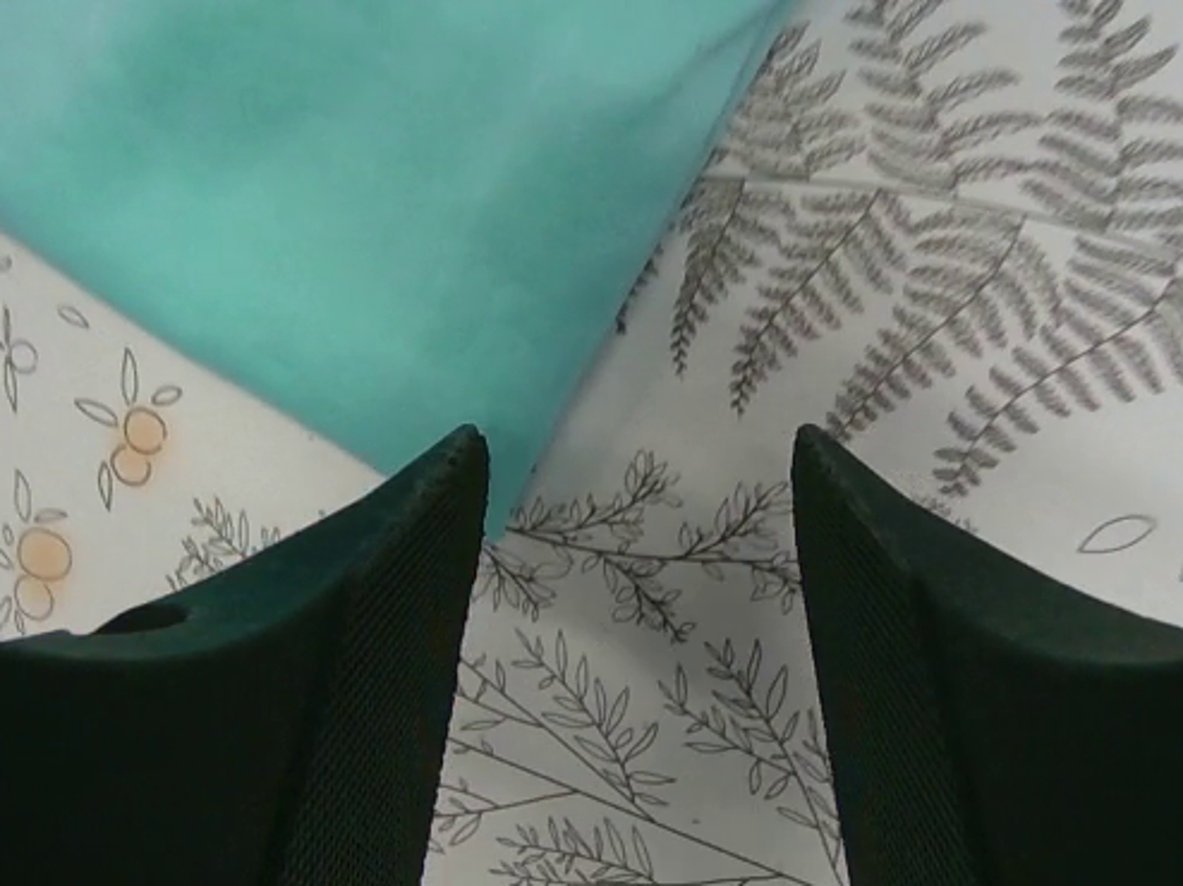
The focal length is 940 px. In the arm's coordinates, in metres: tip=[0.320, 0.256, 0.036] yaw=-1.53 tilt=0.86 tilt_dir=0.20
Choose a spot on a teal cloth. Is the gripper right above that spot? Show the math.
Teal cloth: pixel (343, 51)
Going straight down, the gripper lands at: (659, 430)
Offset right in the picture ~ -0.050 m
Offset up in the picture ~ 0.065 m
Picture right, in the arm's axes = (cos(yaw), sin(yaw)) = (cos(-1.53), sin(-1.53)) = (0.041, -0.999)
Picture up, in the arm's axes = (-sin(yaw), cos(yaw)) = (0.999, 0.041)
Move = offset right * picture right + offset up * picture up = -0.050 * (0.041, -0.999) + 0.065 * (0.999, 0.041) = (0.063, 0.053) m
Goal = tip + move = (0.320, 0.256) + (0.063, 0.053) = (0.383, 0.309) m
Length of the move = sqrt(0.063**2 + 0.053**2) = 0.082 m
Lined up (within 0.02 m)? 0.082 >= 0.02, so no
